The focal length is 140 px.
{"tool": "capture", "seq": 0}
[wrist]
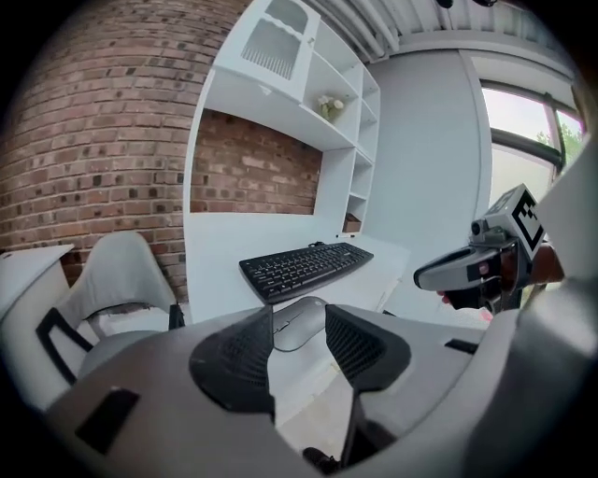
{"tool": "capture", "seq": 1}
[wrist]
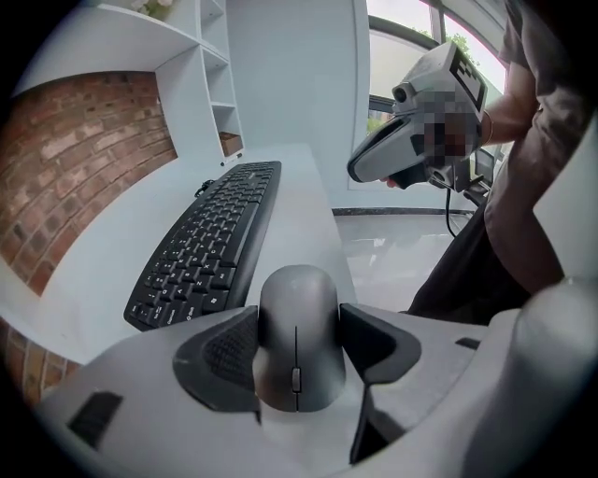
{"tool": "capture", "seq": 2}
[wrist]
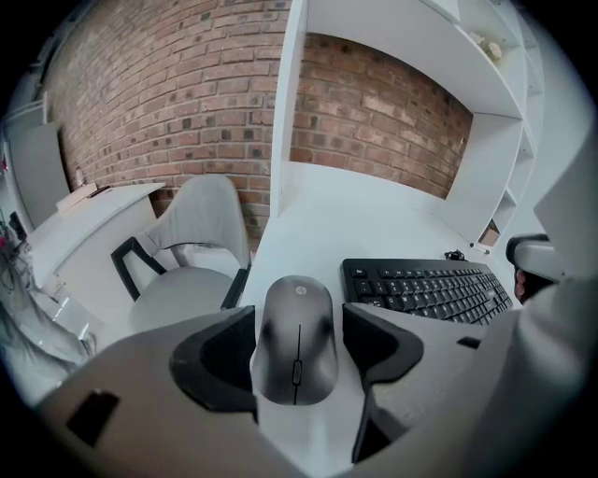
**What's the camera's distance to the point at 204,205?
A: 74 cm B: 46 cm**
B

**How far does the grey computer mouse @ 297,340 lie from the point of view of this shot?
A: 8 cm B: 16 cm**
A

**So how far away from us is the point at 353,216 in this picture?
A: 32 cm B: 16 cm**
A

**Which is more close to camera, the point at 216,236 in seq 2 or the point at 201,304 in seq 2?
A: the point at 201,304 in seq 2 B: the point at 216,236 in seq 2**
A

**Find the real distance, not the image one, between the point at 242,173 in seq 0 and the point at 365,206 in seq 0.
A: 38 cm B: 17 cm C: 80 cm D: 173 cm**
C

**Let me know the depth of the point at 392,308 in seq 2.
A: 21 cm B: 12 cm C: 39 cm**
B

